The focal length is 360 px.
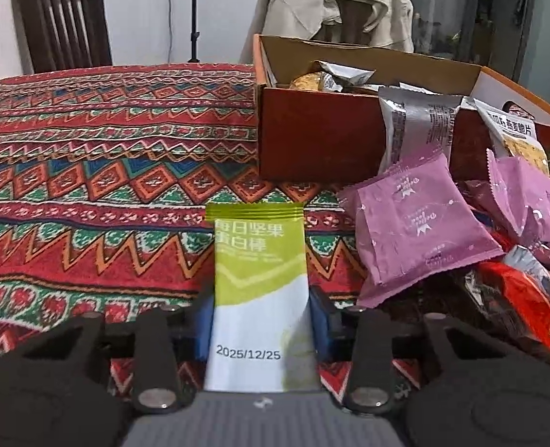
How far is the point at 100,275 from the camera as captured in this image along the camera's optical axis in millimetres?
177

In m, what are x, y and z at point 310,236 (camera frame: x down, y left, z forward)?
(0.008, -0.021, 0.218)

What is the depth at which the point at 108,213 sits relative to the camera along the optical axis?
0.218 metres

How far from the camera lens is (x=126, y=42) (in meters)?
1.095

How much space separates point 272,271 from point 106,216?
132mm

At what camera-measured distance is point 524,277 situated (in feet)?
0.394

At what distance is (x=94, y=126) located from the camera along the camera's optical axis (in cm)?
32.3

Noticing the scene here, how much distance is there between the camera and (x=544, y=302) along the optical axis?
0.118 meters

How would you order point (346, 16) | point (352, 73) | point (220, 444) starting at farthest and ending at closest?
point (346, 16) → point (352, 73) → point (220, 444)

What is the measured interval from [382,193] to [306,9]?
3.435 ft

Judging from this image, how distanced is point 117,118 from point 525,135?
0.376 m

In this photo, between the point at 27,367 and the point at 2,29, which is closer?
the point at 27,367

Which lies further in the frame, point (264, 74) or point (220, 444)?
point (264, 74)

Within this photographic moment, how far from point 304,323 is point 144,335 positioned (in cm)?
6.2

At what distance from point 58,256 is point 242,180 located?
138 mm

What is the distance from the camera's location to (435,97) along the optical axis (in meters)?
0.228

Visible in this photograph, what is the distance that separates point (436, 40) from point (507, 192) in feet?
7.620

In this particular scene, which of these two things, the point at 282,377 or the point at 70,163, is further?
the point at 70,163

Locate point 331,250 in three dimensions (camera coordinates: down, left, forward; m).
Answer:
(0.016, -0.033, 0.208)

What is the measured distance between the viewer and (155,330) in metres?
0.088

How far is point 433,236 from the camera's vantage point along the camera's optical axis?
0.535 ft

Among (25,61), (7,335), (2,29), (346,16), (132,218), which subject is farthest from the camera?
(346,16)

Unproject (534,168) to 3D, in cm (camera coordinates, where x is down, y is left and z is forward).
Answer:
(-3.2, -16.3, 18.4)
